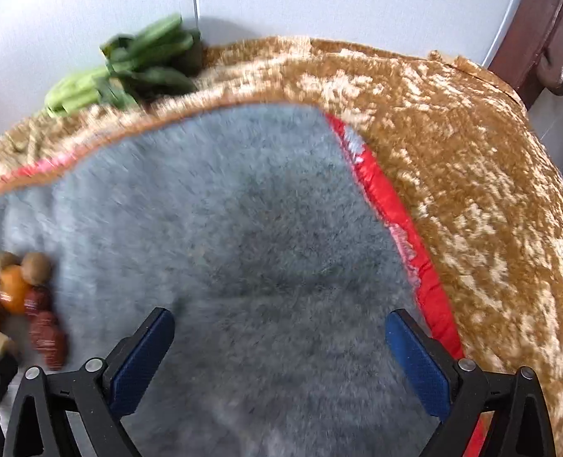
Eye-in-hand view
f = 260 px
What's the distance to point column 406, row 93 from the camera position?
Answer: It's roughly 0.194 m from the lens.
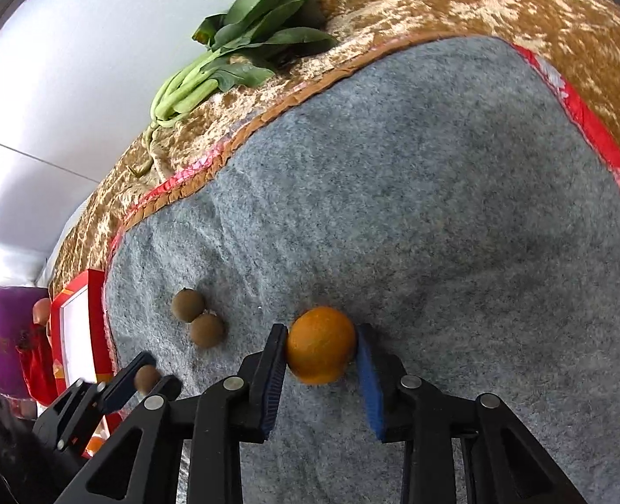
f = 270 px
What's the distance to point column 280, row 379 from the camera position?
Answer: It's roughly 0.091 m from the lens.
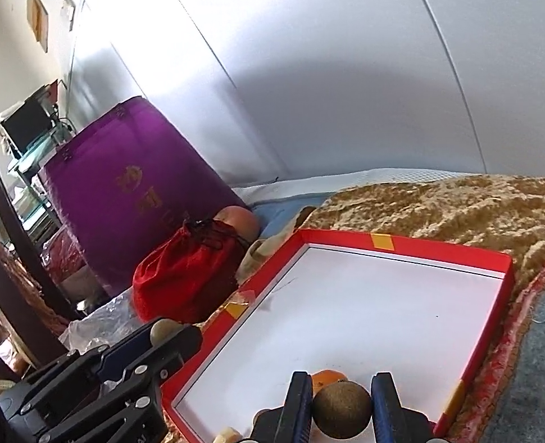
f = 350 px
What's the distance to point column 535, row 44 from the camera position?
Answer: It's roughly 0.226 m from the lens.
